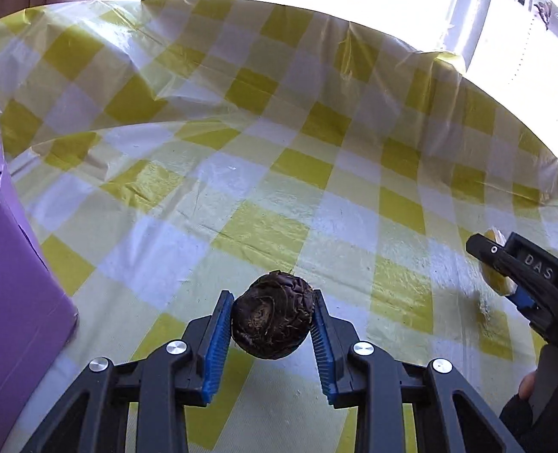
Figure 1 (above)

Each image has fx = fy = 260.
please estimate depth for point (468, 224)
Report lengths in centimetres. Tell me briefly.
Depth: 27.8 centimetres.
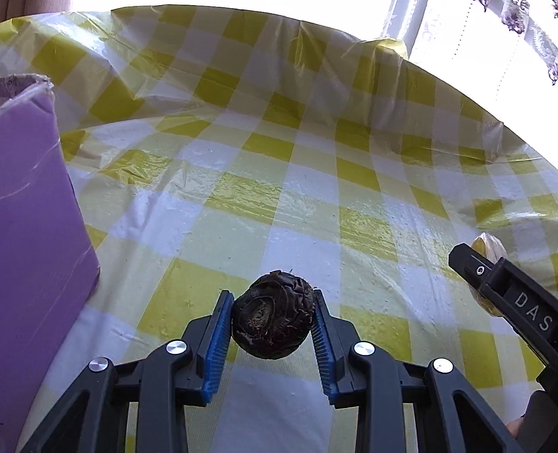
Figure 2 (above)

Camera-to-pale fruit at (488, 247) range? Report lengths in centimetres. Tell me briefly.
The depth is 13.5 centimetres.
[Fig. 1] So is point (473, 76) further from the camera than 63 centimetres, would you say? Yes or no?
no
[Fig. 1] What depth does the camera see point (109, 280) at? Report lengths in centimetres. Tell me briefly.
Depth: 13.5 centimetres.
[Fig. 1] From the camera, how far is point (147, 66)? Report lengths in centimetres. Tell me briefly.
Around 25.6 centimetres.
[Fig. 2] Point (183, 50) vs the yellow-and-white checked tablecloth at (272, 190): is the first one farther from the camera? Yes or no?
yes
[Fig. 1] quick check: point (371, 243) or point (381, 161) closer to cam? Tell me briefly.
It's point (371, 243).
